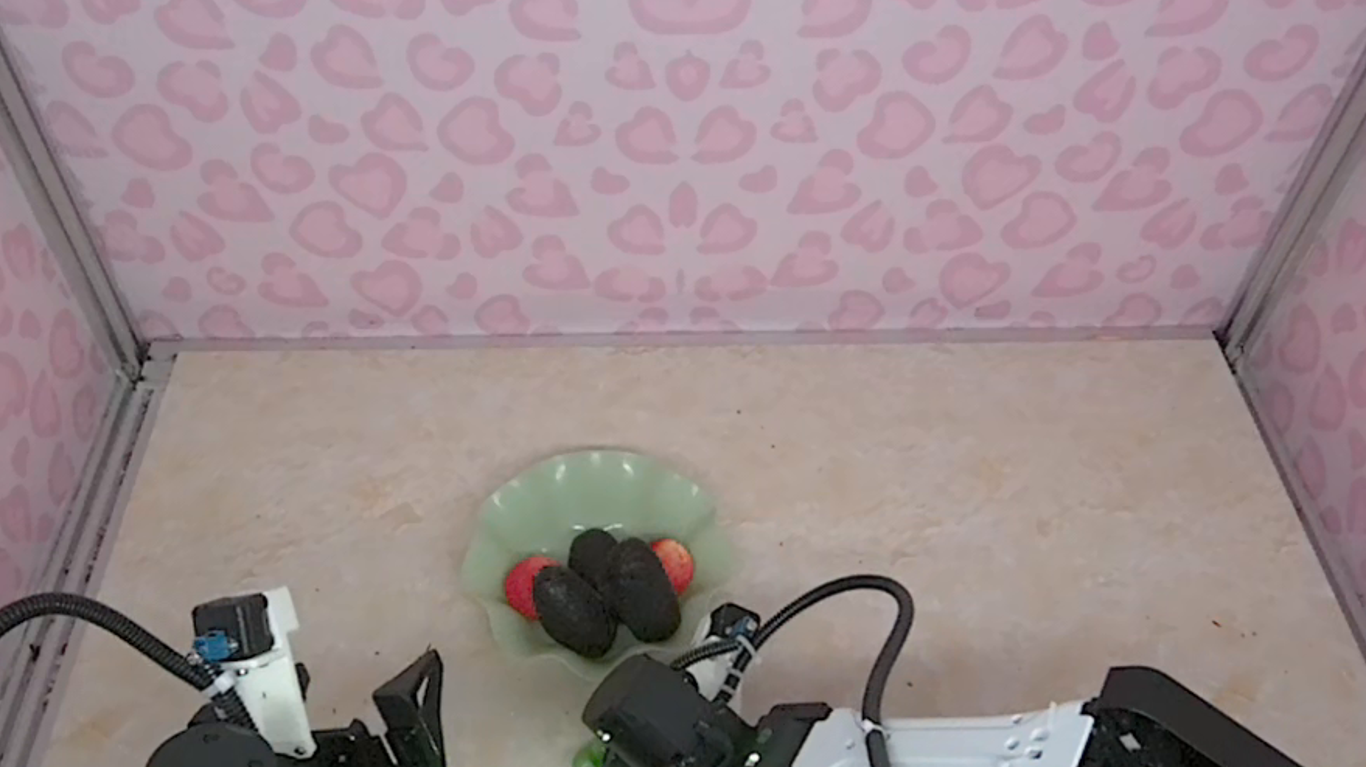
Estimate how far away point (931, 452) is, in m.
1.14
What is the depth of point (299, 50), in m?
1.01
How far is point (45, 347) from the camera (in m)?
1.13
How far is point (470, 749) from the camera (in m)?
0.94
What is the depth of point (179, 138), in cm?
107.8
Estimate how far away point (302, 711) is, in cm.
61.6
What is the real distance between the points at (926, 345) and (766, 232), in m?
0.22
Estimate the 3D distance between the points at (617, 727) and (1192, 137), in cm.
79.5
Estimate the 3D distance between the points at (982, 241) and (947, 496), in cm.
26.9
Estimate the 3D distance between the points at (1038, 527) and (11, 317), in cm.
96.7
